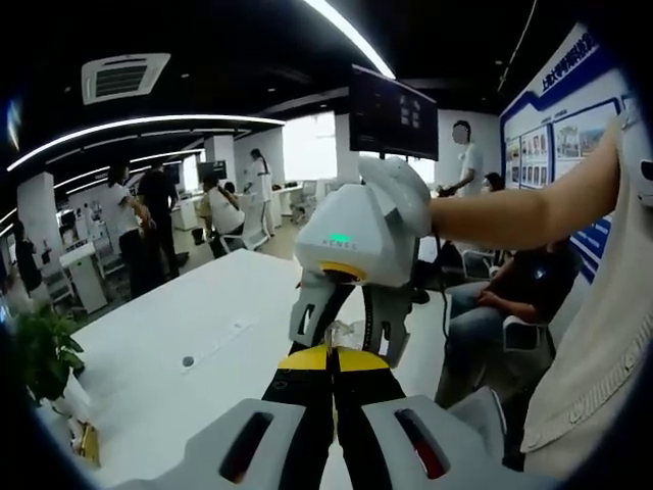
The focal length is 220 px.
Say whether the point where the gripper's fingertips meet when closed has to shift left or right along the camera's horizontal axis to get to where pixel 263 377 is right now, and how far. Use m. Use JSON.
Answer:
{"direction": "left", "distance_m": 0.165}

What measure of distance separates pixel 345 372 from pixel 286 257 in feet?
10.214

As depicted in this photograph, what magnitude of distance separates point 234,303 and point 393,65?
3.556m

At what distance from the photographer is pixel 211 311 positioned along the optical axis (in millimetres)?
695

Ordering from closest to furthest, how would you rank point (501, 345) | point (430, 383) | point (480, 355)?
point (430, 383), point (501, 345), point (480, 355)

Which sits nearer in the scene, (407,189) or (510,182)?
(407,189)

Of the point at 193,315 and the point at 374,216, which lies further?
the point at 193,315

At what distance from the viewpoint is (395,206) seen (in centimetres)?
12.0

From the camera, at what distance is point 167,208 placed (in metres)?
2.072

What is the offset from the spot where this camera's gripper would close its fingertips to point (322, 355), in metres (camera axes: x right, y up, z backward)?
(-0.001, -0.005, 0.026)

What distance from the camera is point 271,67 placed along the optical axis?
96.58 inches

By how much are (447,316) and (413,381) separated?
0.294 meters

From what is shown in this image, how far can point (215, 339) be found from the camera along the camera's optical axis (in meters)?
0.563

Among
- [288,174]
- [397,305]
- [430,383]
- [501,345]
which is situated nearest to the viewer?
[397,305]

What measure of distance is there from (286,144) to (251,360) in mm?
5998

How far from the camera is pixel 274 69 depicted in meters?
2.549

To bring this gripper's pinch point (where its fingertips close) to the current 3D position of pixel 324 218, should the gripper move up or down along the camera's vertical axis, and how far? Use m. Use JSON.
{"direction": "up", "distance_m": 0.065}

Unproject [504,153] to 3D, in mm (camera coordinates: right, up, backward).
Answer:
(3332, 1761, -2863)

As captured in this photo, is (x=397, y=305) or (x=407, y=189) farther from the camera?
(x=397, y=305)

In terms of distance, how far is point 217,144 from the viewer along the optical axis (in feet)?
18.656

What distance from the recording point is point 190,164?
18.760 feet

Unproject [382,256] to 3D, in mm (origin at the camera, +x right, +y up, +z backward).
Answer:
(28, -6, -115)

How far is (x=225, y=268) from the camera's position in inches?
40.85

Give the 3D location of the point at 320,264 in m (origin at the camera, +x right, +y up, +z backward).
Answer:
(-0.006, -0.011, -0.126)

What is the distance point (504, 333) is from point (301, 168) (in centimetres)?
559.9

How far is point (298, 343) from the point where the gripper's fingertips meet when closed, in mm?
60

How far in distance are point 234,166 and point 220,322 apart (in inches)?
281.49
